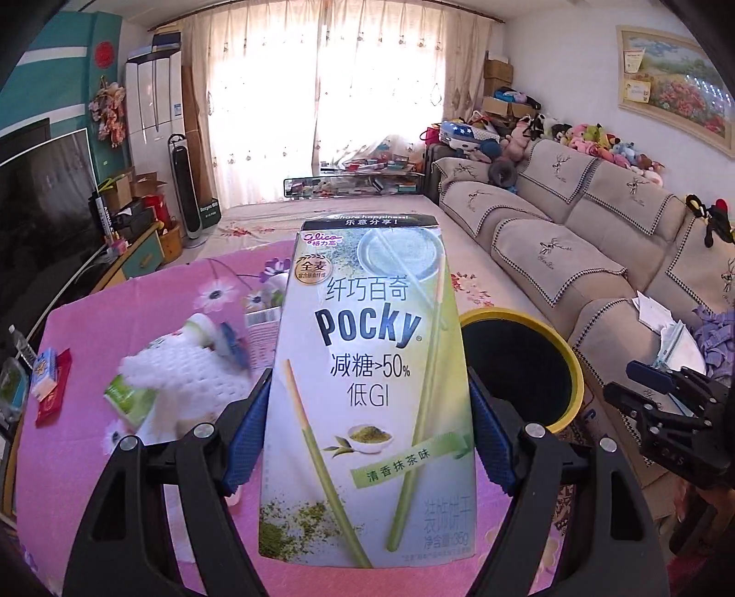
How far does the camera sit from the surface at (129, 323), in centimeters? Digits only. 31
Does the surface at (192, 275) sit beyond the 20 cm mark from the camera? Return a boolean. True
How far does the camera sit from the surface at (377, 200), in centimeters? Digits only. 226
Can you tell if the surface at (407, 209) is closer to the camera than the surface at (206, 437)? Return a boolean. False
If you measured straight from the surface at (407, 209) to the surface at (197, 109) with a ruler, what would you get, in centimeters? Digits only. 221
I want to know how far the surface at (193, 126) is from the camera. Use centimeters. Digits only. 185
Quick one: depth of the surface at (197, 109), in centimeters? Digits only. 184
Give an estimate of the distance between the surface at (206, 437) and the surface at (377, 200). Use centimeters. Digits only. 238
